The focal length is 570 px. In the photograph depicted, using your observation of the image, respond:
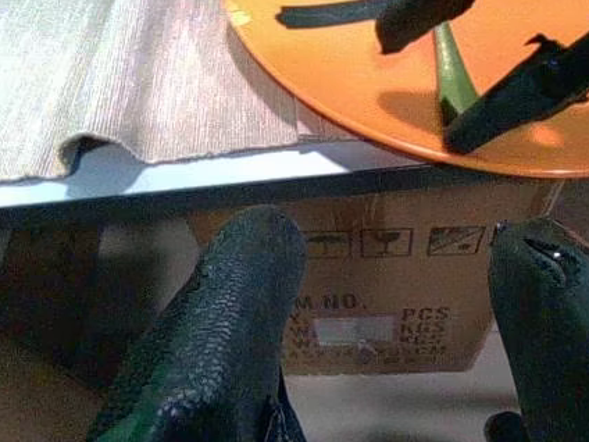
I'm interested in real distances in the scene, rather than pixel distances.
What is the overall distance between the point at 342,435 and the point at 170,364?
32.43 inches

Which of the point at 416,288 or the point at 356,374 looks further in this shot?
the point at 356,374

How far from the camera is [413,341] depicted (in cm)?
77.0

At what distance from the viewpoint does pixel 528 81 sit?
171mm

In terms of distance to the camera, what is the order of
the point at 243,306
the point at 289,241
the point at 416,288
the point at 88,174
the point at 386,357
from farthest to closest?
the point at 386,357
the point at 416,288
the point at 88,174
the point at 289,241
the point at 243,306

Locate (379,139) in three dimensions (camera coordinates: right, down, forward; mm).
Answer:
(32, -30, 209)

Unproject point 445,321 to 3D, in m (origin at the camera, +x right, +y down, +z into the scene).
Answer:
(0.190, 0.127, 0.702)

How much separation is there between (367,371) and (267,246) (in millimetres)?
826

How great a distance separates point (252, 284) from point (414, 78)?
18.3 centimetres

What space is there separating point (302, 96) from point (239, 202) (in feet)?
0.164

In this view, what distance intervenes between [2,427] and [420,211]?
0.351 meters

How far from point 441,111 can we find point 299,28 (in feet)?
0.258

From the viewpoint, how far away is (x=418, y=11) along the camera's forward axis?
21.9cm

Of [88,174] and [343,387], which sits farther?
[343,387]

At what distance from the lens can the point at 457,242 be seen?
0.521 meters

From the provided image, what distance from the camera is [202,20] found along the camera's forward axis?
0.885 feet

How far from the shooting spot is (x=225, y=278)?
0.074 metres

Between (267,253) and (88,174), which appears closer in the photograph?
(267,253)

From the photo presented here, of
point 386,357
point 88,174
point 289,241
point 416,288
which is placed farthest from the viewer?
point 386,357

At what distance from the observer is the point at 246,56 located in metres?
0.254

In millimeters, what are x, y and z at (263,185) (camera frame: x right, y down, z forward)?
(-12, -14, 226)

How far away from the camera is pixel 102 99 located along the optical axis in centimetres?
23.9

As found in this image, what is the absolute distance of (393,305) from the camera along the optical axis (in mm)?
666
